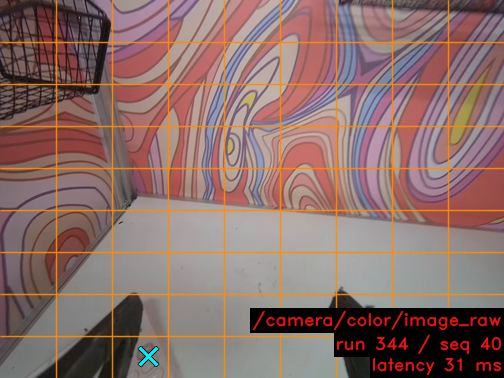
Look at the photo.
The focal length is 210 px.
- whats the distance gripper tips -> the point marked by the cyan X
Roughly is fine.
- Distance is 22 cm.
